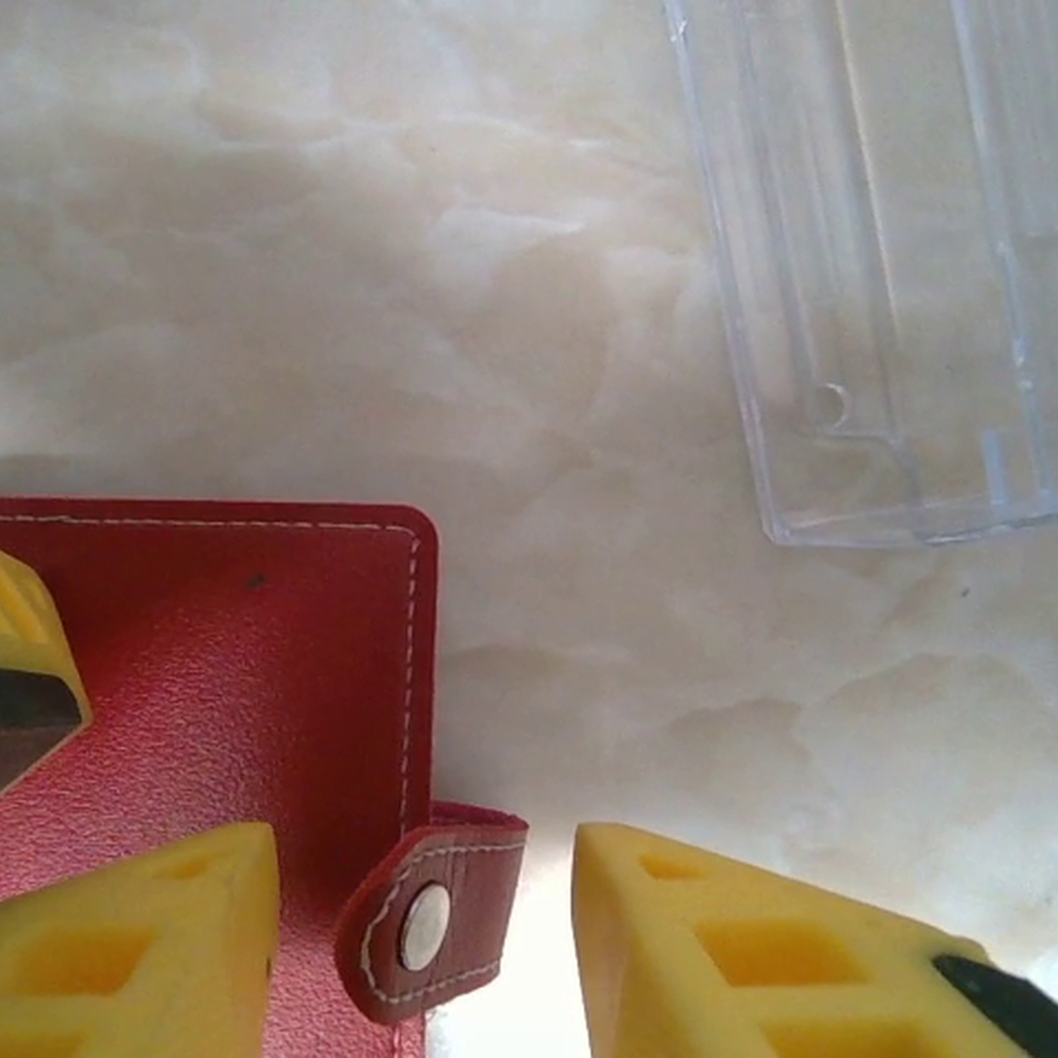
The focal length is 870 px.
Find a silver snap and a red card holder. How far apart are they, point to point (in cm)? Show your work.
Silver snap: at (428, 915), depth ~ 10.6 cm
Red card holder: at (252, 640), depth ~ 11.6 cm
Difference across the image ~ 4.0 cm
Depth difference = 11.6 - 10.6 = 1.0 cm
Distance = sqrt(difference across the image**2 + depth difference**2) = sqrt(4.0**2 + 1.0**2) = 4.1 cm
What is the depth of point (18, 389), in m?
0.13
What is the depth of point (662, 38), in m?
0.13
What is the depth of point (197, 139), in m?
0.13
